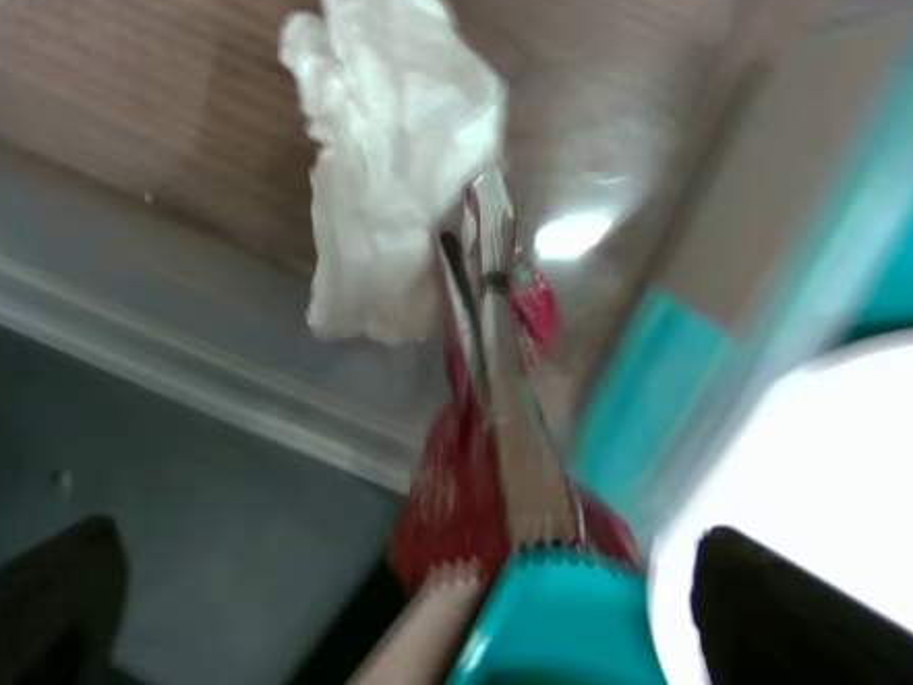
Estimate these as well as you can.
The planar move that aligns the end effector with the white tissue is 0.1 inches left and 1.8 inches up.
Looking down the gripper's axis, the fingertips are behind the white tissue by 4.6 inches.
